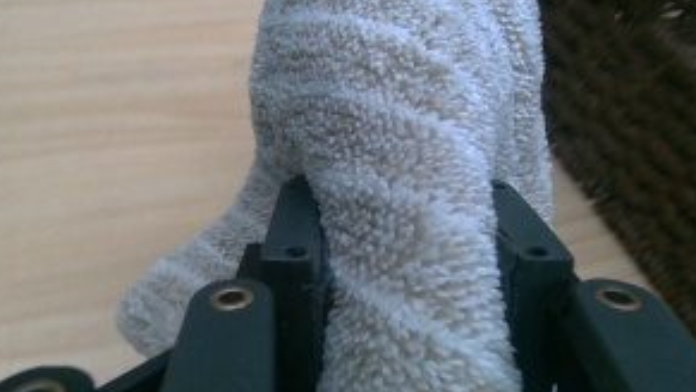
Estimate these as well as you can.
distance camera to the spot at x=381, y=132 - 8.4 centimeters
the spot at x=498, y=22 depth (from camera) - 10.0 centimeters
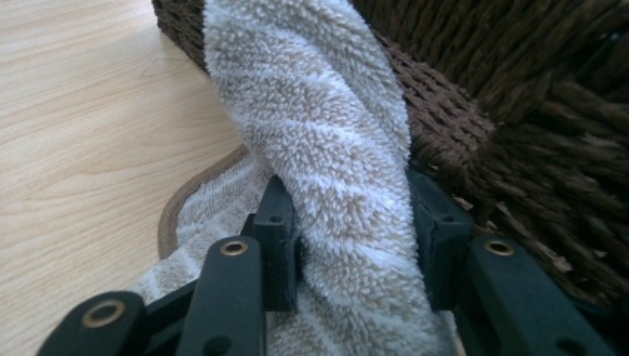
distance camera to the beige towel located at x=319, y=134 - 8.7 centimeters
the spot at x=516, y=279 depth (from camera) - 6.1 centimeters
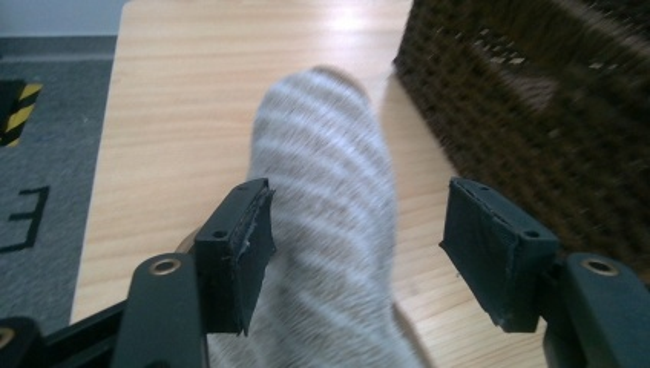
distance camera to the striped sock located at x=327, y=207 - 13.3 centimeters
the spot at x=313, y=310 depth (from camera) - 10.3 centimeters
